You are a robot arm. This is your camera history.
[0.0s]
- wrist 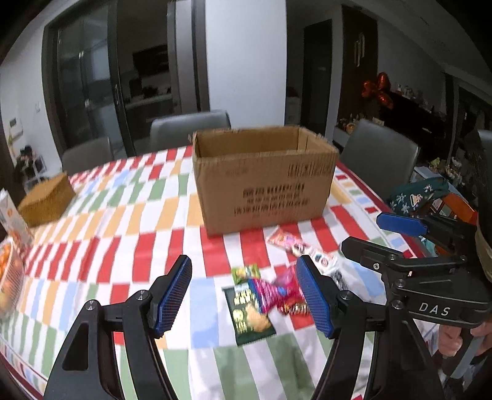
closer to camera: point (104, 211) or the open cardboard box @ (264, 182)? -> the open cardboard box @ (264, 182)
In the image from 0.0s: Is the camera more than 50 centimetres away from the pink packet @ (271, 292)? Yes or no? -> no
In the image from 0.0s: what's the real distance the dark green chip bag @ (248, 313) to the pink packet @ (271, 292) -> 4.1 centimetres
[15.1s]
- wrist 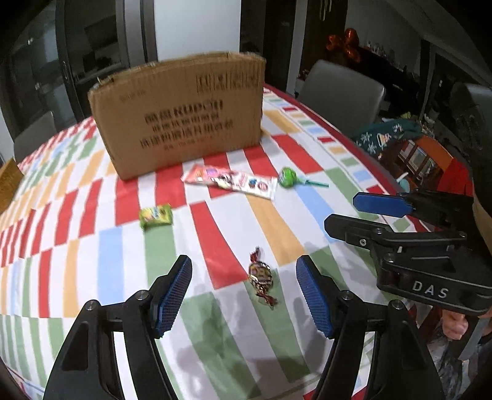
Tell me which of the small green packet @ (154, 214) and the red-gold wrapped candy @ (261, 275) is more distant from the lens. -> the small green packet
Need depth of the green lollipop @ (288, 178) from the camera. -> 24.0 centimetres
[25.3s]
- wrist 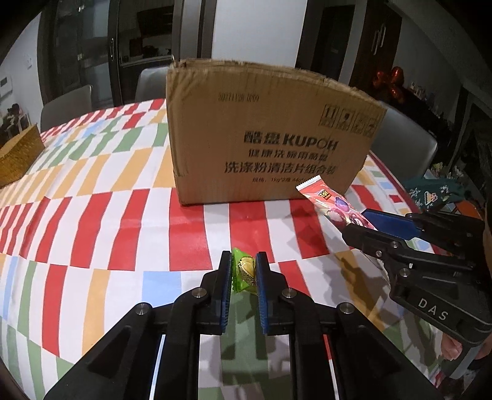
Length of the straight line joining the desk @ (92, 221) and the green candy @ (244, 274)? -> 20.8 centimetres
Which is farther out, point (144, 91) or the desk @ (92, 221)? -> point (144, 91)
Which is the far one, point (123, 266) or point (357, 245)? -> point (123, 266)
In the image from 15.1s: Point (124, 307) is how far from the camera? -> 6.4 centimetres
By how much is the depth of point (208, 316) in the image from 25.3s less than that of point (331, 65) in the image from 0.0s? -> 184.1 centimetres
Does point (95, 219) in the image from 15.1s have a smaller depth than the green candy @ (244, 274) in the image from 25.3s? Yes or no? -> no
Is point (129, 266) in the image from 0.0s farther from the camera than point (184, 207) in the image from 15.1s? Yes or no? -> yes
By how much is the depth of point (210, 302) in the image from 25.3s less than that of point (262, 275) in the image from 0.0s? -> 20.7 centimetres
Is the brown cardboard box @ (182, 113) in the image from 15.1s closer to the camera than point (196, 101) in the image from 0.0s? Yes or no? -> yes
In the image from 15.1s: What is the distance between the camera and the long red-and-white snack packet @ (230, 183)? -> 24.4 centimetres
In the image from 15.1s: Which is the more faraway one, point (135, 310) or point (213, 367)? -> point (213, 367)
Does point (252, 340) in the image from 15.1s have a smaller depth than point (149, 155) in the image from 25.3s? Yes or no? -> yes
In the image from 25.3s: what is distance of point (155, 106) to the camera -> 45.3 centimetres
